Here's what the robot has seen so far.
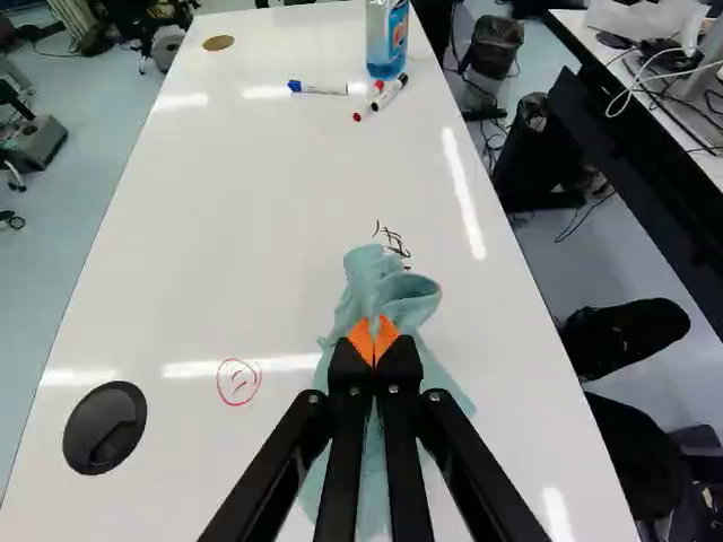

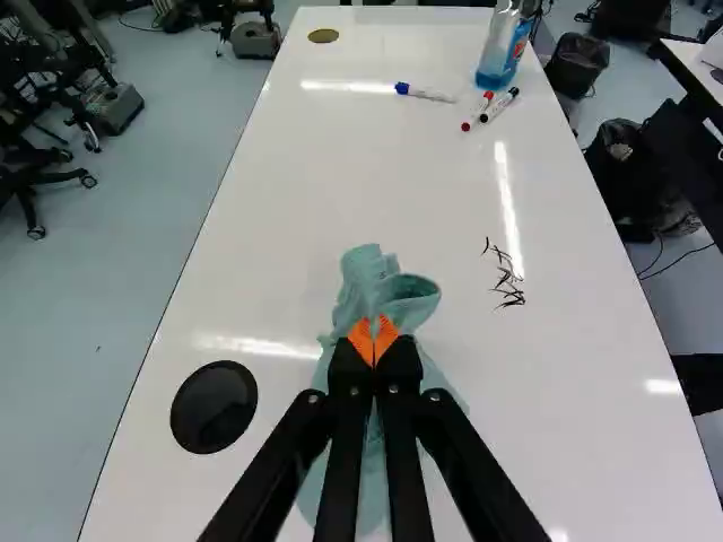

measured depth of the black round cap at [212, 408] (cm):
28
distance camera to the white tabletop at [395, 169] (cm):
44
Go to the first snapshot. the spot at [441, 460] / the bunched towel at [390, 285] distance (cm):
11
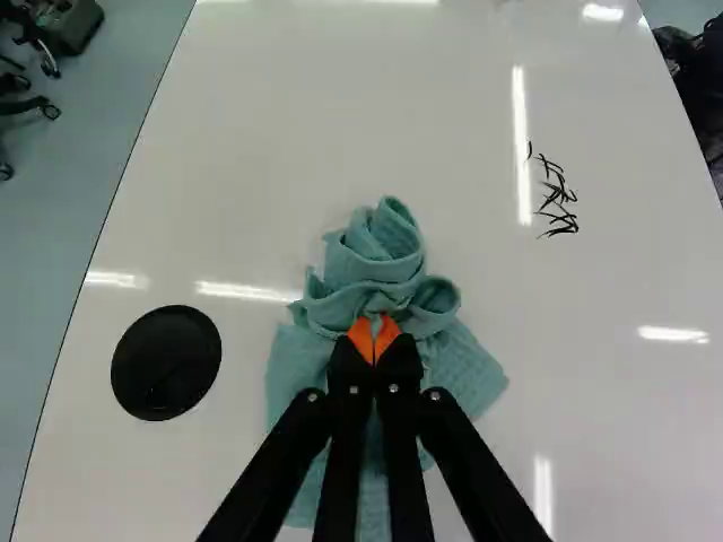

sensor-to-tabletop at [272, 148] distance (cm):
27
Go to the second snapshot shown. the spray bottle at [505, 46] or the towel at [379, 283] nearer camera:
towel
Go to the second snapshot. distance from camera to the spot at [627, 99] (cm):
188
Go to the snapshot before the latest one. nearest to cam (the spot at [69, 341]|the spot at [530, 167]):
spot at [530, 167]
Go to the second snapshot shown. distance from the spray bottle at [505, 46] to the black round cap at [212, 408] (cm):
72
